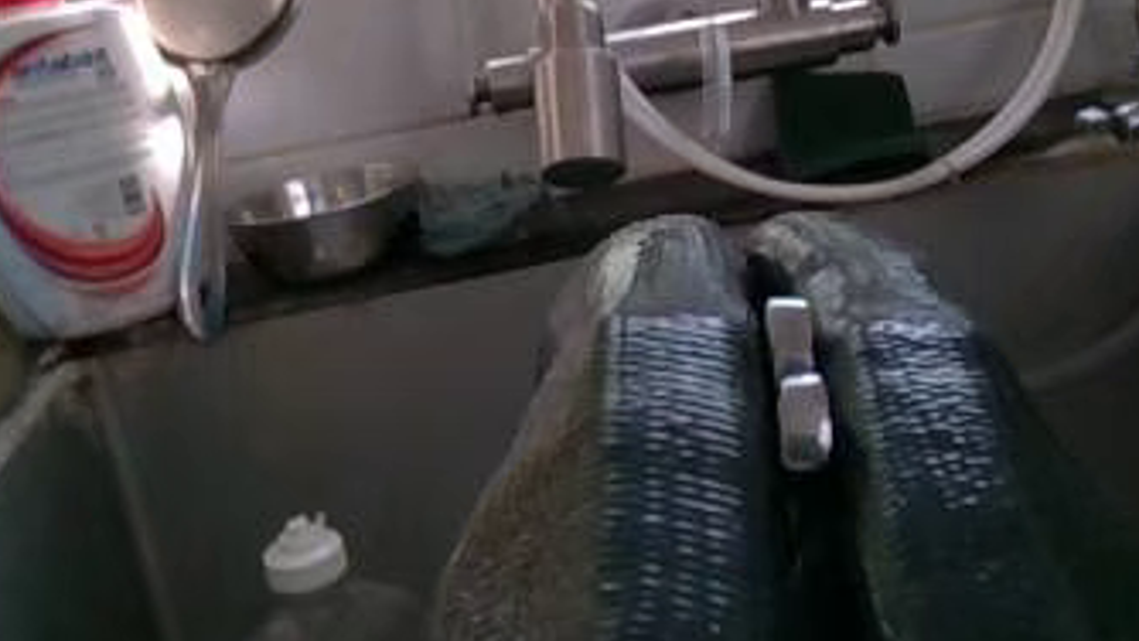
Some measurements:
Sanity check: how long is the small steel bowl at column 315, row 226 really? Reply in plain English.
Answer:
It's about 0.075 meters long.
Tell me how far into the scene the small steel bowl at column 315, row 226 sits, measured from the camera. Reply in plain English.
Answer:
The depth is 0.569 meters.
